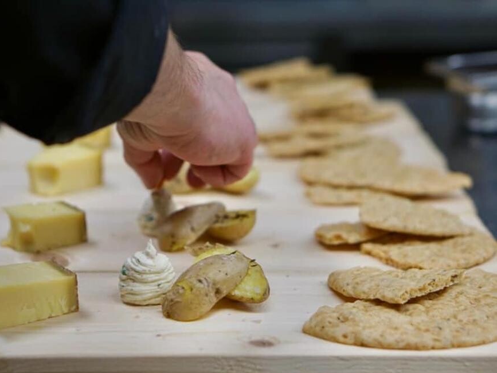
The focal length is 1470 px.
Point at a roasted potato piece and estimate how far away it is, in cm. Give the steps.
Location: (204, 286)
Edge pixels: (164, 315), (245, 256)
Span in pixels = sqrt((245 - 164)^2 + (315 - 256)^2) = 100 px
True span: about 6.5 cm
Depth = focal length * true span / span in pixels = 1470 * 6.5 / 100 = 95.5 cm
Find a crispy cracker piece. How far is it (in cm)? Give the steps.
Location: (380, 176)
Edge pixels: (301, 167), (470, 184)
Span in pixels = sqrt((470 - 301)^2 + (184 - 167)^2) = 170 px
True span: about 14.3 cm
Depth = focal length * true span / span in pixels = 1470 * 14.3 / 170 = 123.7 cm
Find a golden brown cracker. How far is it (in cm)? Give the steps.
Location: (392, 282)
Edge pixels: (328, 284), (460, 280)
Span in pixels = sqrt((460 - 328)^2 + (284 - 280)^2) = 132 px
True span: about 8.7 cm
Depth = focal length * true span / span in pixels = 1470 * 8.7 / 132 = 96.9 cm
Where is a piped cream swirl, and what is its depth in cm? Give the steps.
Location: (146, 277)
Edge pixels: (128, 303), (161, 253)
Span in pixels = sqrt((161 - 128)^2 + (303 - 253)^2) = 60 px
True span: about 4.0 cm
Depth = focal length * true span / span in pixels = 1470 * 4.0 / 60 = 98.0 cm
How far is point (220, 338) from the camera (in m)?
0.918
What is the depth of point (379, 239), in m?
1.087
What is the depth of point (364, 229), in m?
1.089
